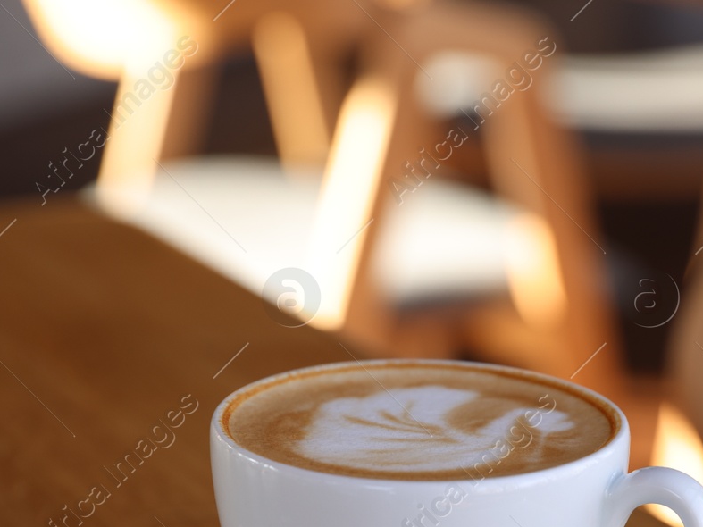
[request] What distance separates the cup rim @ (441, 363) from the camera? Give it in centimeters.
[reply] About 51.2 centimeters
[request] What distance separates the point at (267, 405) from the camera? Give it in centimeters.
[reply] About 48.3 centimeters
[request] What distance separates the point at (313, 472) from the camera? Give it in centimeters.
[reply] About 44.3 centimeters
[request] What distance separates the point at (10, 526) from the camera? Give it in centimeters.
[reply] About 57.0 centimeters
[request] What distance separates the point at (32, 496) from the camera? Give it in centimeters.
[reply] About 59.1 centimeters
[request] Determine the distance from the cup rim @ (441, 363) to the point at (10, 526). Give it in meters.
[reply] About 0.142 meters
